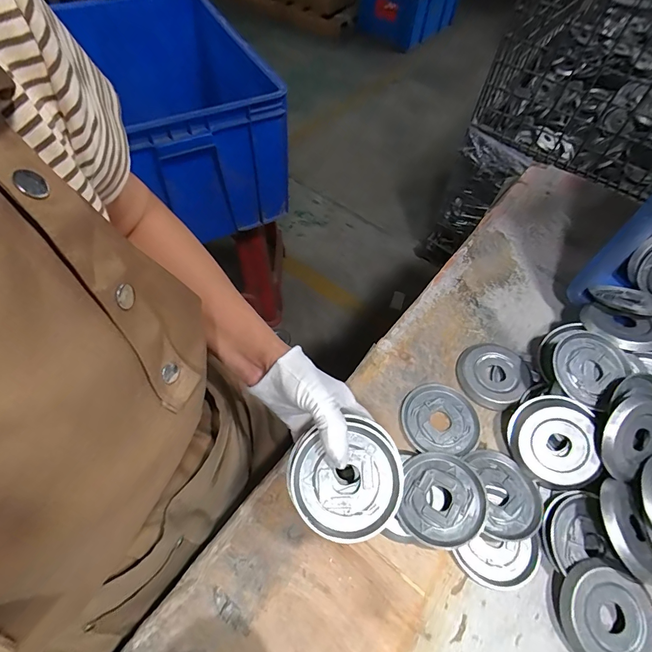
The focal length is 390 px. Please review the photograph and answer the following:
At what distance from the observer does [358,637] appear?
0.327 m

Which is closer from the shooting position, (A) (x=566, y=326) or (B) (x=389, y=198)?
(A) (x=566, y=326)

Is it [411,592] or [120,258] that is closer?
[120,258]

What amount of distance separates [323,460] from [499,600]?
0.210 metres

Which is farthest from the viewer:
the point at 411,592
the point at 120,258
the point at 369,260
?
the point at 369,260

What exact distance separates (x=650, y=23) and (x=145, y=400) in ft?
6.303

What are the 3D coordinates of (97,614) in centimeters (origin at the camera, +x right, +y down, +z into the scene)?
(-18.1, 22.8, 31.1)

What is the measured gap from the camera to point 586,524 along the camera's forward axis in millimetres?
367

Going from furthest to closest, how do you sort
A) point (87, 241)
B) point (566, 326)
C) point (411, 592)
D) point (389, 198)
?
1. point (389, 198)
2. point (566, 326)
3. point (411, 592)
4. point (87, 241)

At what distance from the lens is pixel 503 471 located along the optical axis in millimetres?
402

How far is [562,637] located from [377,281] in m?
1.213

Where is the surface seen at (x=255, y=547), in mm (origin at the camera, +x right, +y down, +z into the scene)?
(-64, 202, 359)

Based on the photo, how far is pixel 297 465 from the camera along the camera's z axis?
0.315m

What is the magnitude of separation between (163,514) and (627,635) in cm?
40.5

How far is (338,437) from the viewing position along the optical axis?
0.305m

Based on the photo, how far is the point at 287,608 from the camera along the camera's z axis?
0.336 m

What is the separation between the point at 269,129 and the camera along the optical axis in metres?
0.767

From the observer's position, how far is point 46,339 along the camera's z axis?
0.184 meters

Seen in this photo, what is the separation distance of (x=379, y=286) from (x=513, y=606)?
117.9cm

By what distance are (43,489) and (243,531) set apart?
0.222 meters

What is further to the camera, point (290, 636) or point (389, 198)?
point (389, 198)

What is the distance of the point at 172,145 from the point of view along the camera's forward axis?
68.6 centimetres

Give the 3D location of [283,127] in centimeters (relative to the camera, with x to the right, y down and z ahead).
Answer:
(-8.8, -40.6, 80.1)
